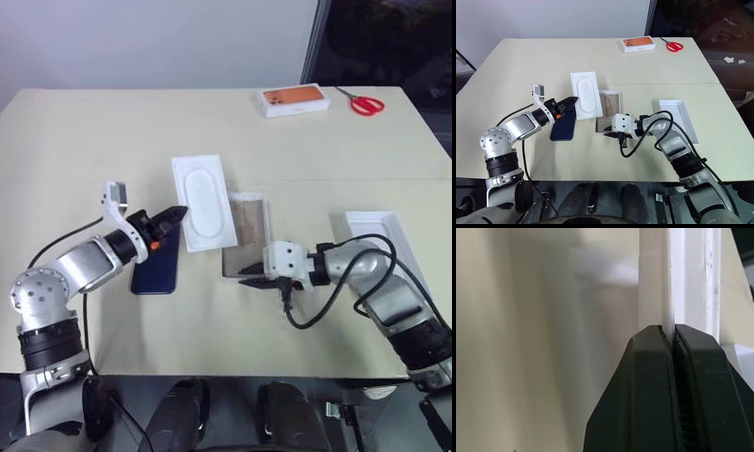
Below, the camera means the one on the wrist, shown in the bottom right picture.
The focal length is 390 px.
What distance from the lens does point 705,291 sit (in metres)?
0.17

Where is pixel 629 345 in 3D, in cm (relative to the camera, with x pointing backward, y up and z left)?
(-8.1, -0.1, -0.5)

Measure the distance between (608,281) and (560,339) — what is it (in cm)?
7.0

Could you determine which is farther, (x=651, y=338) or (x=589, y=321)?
(x=589, y=321)

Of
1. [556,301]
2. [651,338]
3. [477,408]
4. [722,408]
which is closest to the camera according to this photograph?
[722,408]

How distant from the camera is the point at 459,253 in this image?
16.8cm

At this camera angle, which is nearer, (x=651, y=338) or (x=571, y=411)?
(x=651, y=338)

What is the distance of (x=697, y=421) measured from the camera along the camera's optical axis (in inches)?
2.48

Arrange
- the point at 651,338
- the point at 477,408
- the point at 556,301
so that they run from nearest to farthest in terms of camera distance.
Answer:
the point at 651,338, the point at 477,408, the point at 556,301

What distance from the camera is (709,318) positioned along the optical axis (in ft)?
0.56

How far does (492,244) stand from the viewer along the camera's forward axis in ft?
0.61

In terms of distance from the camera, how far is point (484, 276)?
176 mm

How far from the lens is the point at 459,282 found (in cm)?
16.4

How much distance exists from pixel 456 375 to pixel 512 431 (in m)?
0.03

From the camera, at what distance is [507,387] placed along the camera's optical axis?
17.0cm

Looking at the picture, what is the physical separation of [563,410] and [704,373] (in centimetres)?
13.1

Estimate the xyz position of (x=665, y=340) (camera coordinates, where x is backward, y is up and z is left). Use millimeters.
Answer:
(-84, 0, -13)

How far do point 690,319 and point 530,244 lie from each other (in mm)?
98

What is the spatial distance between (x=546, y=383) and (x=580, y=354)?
0.03m

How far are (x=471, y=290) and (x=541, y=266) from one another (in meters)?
0.05

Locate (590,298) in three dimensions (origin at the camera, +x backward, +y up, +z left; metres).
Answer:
(-0.230, 0.025, 0.009)

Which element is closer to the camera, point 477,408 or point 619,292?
point 477,408

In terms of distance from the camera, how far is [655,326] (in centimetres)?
9.1
